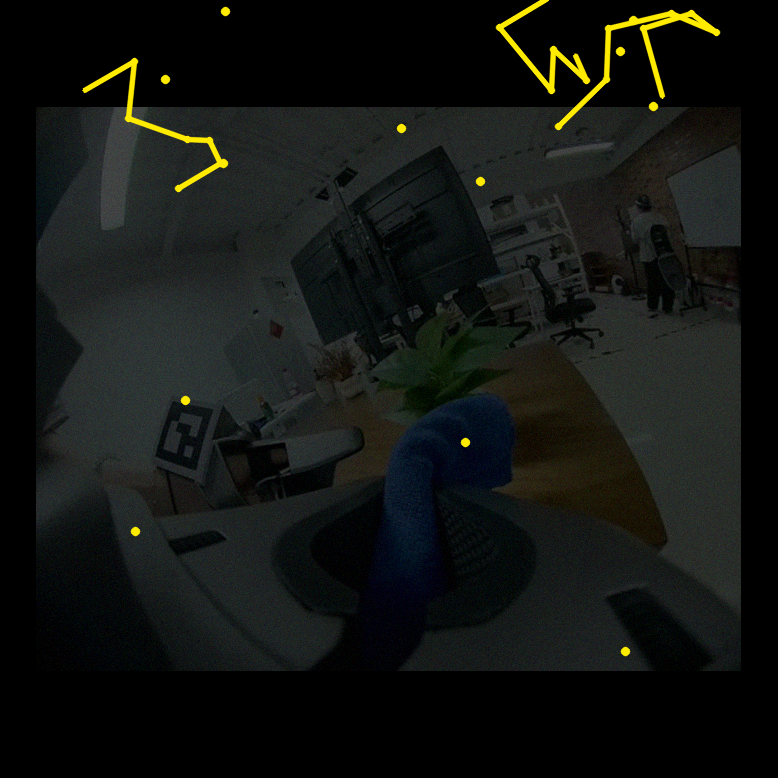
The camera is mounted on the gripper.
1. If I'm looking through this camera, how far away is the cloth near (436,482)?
The image puts the cloth near (436,482) at a depth of 4 inches.
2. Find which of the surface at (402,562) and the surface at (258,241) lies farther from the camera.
Of the surface at (402,562) and the surface at (258,241), the more distant from the viewpoint is the surface at (258,241).
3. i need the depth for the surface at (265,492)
The depth at the surface at (265,492) is 6 inches.
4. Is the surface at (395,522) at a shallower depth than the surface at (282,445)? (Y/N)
Y
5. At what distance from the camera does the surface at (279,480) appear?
The surface at (279,480) has a depth from the camera of 7 inches.
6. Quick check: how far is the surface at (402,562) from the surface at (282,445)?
Between the surface at (402,562) and the surface at (282,445), the distance is 6 inches.
